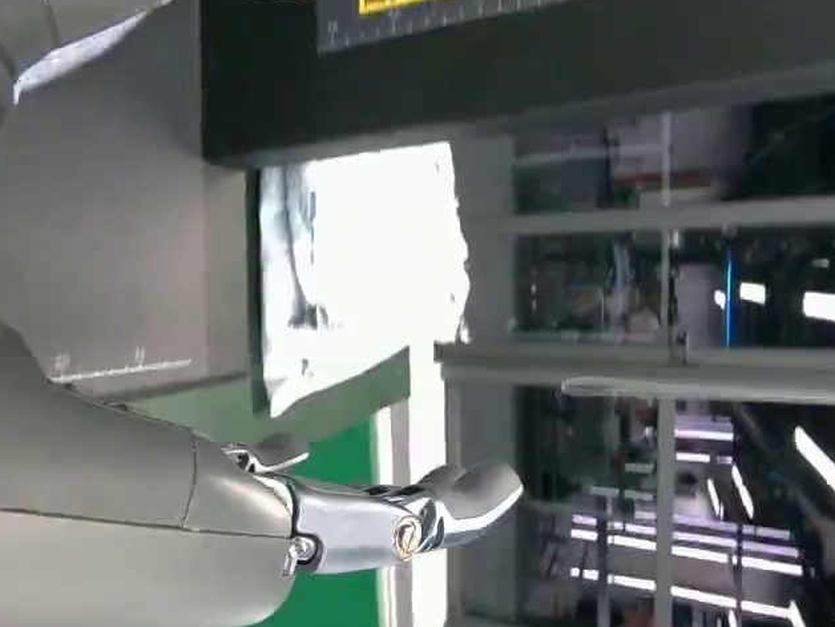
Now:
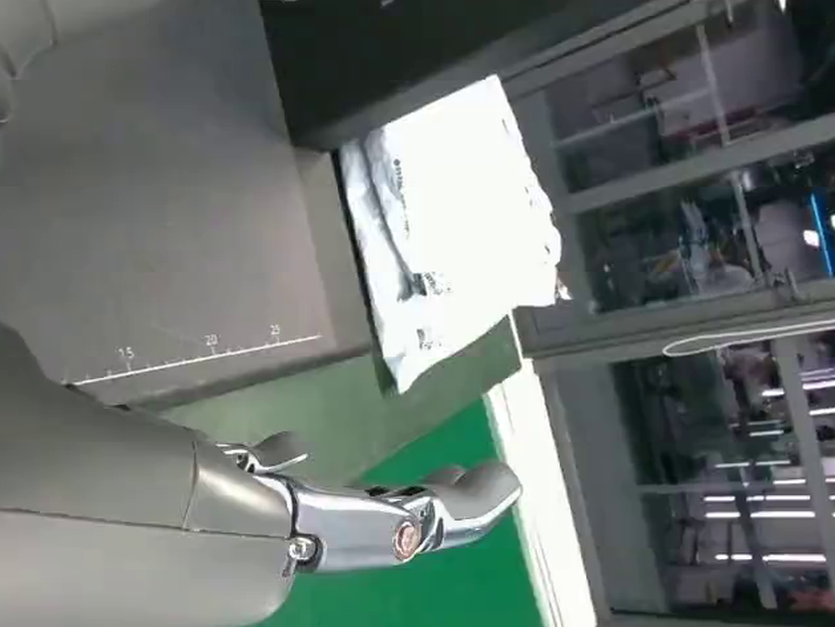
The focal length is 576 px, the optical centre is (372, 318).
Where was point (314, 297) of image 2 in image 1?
[194, 321]
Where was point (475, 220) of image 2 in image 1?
[384, 260]
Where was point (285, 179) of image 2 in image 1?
[192, 196]
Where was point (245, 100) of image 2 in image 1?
[160, 110]
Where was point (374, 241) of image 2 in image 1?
[277, 263]
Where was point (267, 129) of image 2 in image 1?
[179, 143]
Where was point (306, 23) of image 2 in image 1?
[241, 44]
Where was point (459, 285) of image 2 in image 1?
[350, 324]
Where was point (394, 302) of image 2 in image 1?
[284, 326]
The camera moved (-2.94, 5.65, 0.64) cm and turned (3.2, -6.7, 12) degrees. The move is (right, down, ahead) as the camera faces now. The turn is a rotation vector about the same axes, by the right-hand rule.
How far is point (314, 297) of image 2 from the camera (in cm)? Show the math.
In image 1: (194, 321)
Lens distortion: small
Corrected for the turn = (194, 321) rotated by (-3.2, 6.7, -12) degrees = (272, 382)
Parallax in y = 382 − 297 = 85 px
Pixels from centre = 382 − 318 = 64 px
Depth = (focal length × move down − pixels from centre × move ahead) / parallax = (576 × 5.65 − 64 × 0.64) / 85 = (3254.4 − 40.96) / 85 = 3213.44 / 85 = 37.8 cm
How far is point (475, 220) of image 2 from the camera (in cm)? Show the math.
In image 1: (384, 260)
Lens distortion: small
Corrected for the turn = (384, 260) rotated by (-3.2, 6.7, -12) degrees = (442, 284)
Parallax in y = 284 − 220 = 64 px
Pixels from centre = 284 − 318 = -34 px
Depth = (focal length × move down − pixels from centre × move ahead) / parallax = (576 × 5.65 − (-34) × 0.64) / 64 = (3254.4 − (-21.76)) / 64 = 3276.16 / 64 = 51.2 cm
